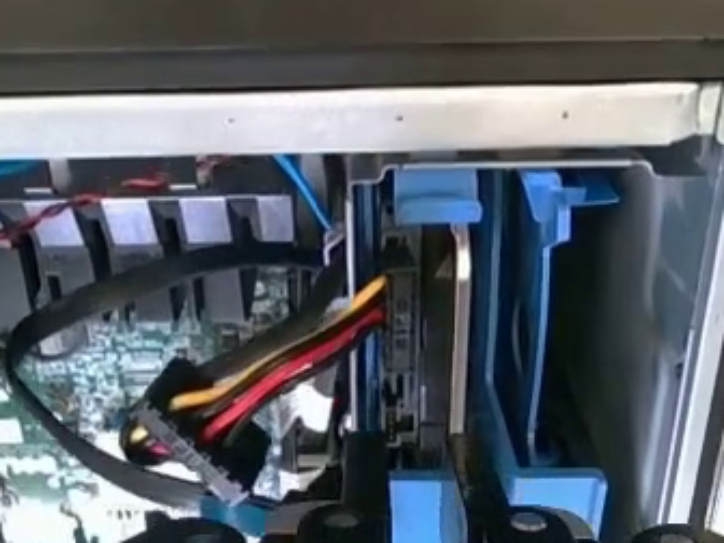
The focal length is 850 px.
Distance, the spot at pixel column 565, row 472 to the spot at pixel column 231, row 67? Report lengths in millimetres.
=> 122mm
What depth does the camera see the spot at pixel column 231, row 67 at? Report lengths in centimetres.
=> 13.8cm
